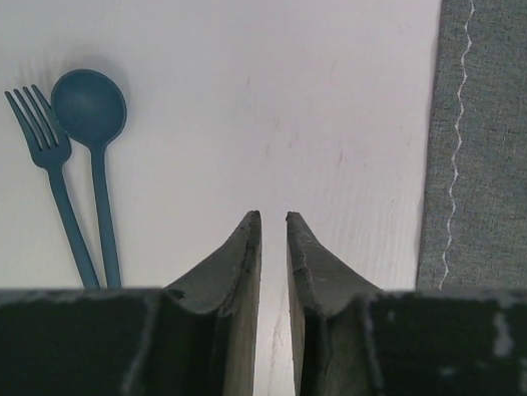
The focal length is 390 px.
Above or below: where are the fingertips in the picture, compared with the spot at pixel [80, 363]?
above

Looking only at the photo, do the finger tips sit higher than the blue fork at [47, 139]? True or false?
false

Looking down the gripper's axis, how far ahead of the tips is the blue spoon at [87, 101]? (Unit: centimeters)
roughly 9.4 centimeters

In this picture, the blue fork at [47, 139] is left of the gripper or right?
left

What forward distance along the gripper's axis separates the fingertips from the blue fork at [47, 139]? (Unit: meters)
roughly 0.083 meters

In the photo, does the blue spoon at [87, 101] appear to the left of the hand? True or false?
true

